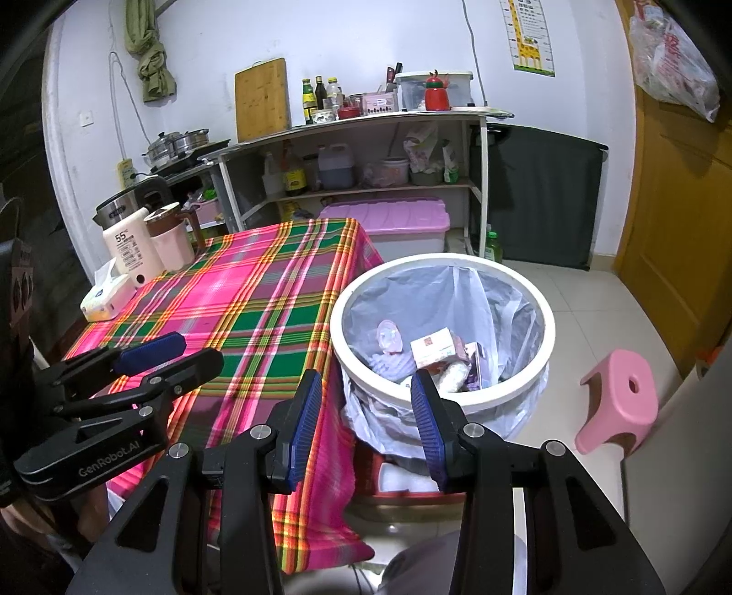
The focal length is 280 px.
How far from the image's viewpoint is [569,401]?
0.654 m

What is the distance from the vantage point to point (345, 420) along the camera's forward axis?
0.276m

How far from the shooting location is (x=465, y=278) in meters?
0.371

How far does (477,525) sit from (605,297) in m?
1.450

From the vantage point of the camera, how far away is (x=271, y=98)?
1.051 metres

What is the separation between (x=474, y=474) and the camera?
6.3cm

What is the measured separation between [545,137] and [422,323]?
1.145 metres

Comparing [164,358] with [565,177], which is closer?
[164,358]

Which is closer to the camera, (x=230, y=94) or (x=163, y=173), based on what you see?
(x=163, y=173)

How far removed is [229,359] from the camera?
0.281 meters

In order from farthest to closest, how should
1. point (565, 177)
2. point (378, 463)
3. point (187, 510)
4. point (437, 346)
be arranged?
1. point (565, 177)
2. point (378, 463)
3. point (437, 346)
4. point (187, 510)

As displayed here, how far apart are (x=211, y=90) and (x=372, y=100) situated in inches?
37.80

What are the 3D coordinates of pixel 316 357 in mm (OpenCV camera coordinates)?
(-45, 47, 268)

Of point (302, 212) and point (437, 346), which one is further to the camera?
point (302, 212)

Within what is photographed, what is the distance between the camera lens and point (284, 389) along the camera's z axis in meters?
0.241

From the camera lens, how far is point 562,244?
1.116m

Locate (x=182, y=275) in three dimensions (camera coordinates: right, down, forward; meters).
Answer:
(-0.364, -0.066, 0.481)

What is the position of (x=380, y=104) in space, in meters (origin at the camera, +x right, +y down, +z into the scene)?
(0.073, -0.895, 1.003)

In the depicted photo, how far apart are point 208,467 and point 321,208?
4.666ft

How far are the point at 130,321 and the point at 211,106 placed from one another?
144.8 cm

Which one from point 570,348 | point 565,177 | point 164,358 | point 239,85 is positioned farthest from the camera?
point 239,85

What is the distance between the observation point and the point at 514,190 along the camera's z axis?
3.507ft

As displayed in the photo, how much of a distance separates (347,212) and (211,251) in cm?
71.3
